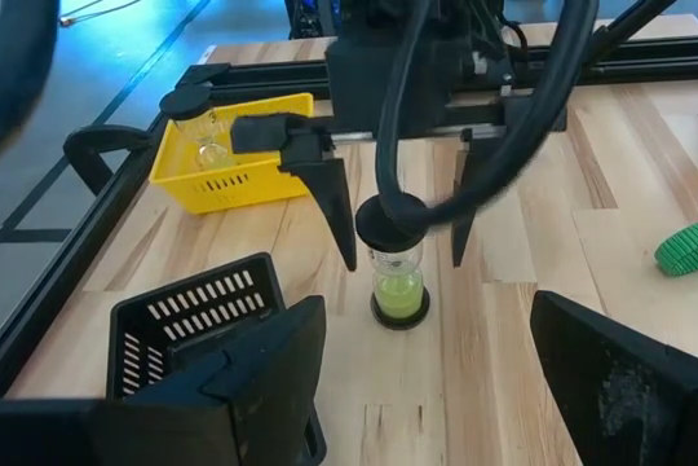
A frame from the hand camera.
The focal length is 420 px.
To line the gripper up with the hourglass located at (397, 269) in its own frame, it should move 1.0 cm to the left and 5.7 cm down.
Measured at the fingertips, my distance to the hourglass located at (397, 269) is 16.1 cm.
